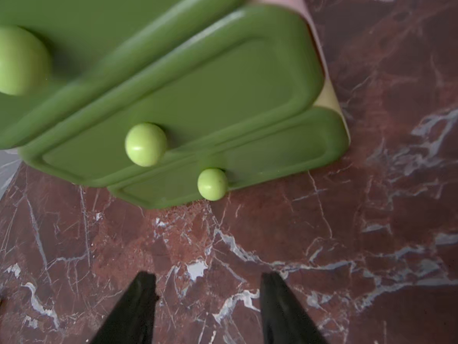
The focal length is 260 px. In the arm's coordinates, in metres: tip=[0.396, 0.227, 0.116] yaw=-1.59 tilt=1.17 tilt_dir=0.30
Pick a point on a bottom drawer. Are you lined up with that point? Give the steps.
Bottom drawer: pixel (303, 142)
Going straight down, the gripper lands at: (307, 303)
Error right in the picture: about 0.029 m
Error up in the picture: about 0.082 m
Picture right, in the arm's axes = (cos(yaw), sin(yaw)) = (cos(-1.59), sin(-1.59)) = (-0.019, -1.000)
Picture up, in the arm's axes = (-sin(yaw), cos(yaw)) = (1.000, -0.019)
Move = error right * picture right + error up * picture up = 0.029 * (-0.019, -1.000) + 0.082 * (1.000, -0.019) = (0.081, -0.031) m
Target = tip + move = (0.396, 0.227) + (0.081, -0.031) = (0.477, 0.196) m
Distance to move = sqrt(0.081^2 + (-0.031)^2) = 0.087 m
Lined up (within 0.02 m)? 0.087 >= 0.02, so no
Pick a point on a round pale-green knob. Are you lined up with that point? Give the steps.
Round pale-green knob: pixel (10, 57)
Going straight down, the gripper lands at: (307, 303)
Error right in the picture: about -0.037 m
Error up in the picture: about 0.065 m
Picture right, in the arm's axes = (cos(yaw), sin(yaw)) = (cos(-1.59), sin(-1.59)) = (-0.019, -1.000)
Picture up, in the arm's axes = (-sin(yaw), cos(yaw)) = (1.000, -0.019)
Move = error right * picture right + error up * picture up = -0.037 * (-0.019, -1.000) + 0.065 * (1.000, -0.019) = (0.066, 0.036) m
Target = tip + move = (0.396, 0.227) + (0.066, 0.036) = (0.462, 0.263) m
Distance to move = sqrt(0.066^2 + 0.036^2) = 0.075 m
Lined up (within 0.02 m)? 0.075 >= 0.02, so no
